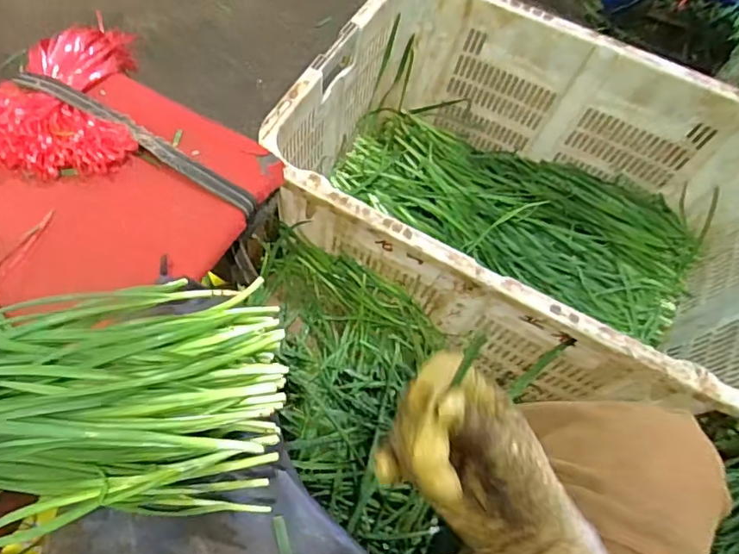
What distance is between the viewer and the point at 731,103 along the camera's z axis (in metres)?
0.858

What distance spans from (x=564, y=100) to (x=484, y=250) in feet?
0.888

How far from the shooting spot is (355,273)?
776 mm

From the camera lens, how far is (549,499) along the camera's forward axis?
304 millimetres

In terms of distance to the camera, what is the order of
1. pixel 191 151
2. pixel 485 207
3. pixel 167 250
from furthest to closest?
1. pixel 485 207
2. pixel 191 151
3. pixel 167 250

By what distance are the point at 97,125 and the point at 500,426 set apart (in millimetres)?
533

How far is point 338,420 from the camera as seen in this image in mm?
645

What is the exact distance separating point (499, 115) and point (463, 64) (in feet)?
0.381

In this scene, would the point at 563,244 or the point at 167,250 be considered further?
the point at 563,244

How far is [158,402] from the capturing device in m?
0.324

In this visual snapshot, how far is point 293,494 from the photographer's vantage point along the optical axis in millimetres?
443

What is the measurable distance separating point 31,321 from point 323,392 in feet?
1.239

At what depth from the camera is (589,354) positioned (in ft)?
2.347

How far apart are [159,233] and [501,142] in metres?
0.699

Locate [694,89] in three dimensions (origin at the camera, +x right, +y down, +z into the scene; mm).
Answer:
(450, -264, 869)

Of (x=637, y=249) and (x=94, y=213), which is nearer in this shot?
(x=94, y=213)

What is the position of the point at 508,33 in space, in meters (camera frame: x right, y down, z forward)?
(0.207, -0.376, 0.905)

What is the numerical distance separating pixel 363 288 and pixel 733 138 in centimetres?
58.8

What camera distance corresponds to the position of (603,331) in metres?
0.640

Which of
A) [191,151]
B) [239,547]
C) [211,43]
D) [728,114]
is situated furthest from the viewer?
[211,43]

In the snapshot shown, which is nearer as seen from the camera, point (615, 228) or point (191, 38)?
point (615, 228)

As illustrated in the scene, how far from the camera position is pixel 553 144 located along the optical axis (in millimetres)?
1036

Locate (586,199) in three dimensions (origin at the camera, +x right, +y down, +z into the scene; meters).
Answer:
(0.375, -0.136, 1.053)
